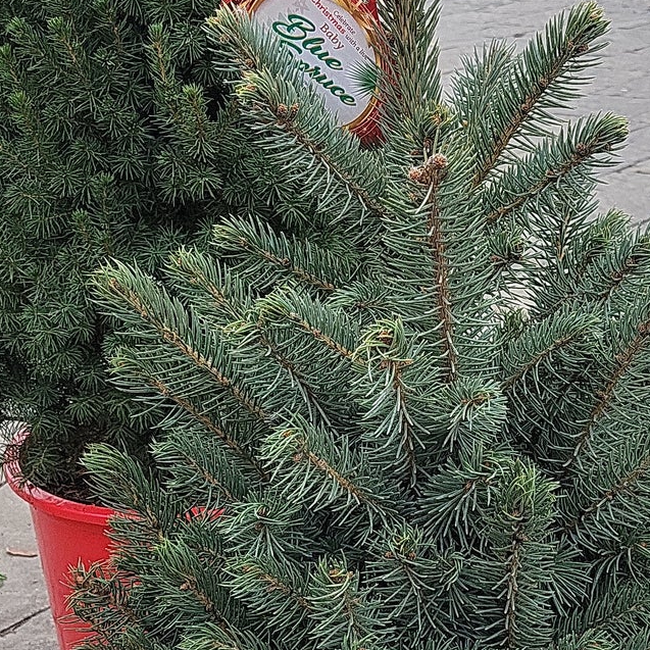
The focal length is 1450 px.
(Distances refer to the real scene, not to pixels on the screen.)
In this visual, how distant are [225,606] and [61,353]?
75cm

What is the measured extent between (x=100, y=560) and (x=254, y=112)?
40.9 inches

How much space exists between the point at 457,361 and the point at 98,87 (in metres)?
0.89

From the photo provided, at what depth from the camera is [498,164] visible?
1734mm

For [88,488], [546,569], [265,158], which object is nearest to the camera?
[546,569]

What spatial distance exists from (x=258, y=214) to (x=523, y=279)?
1.89 feet

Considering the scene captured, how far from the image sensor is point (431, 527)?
5.10ft

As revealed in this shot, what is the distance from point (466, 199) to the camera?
1.49 metres

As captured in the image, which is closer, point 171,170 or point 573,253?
point 573,253

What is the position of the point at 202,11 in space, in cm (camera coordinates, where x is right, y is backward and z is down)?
(-18, -215, -45)

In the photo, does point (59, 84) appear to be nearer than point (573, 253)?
No

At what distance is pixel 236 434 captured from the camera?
5.50ft

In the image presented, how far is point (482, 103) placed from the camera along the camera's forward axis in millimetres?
1736

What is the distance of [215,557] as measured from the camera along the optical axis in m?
1.69

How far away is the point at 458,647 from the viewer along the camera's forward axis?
1560 mm

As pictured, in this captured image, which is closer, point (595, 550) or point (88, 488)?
point (595, 550)

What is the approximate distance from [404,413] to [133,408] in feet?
2.85

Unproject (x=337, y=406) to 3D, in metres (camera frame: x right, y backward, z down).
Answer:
(0.01, -1.61, 0.09)

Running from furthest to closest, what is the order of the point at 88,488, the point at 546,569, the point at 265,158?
the point at 88,488 > the point at 265,158 > the point at 546,569

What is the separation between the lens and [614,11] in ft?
33.3

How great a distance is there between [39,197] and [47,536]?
600 mm

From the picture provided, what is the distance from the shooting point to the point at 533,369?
1.62 meters

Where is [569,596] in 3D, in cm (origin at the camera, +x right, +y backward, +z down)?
(28, -161, 31)
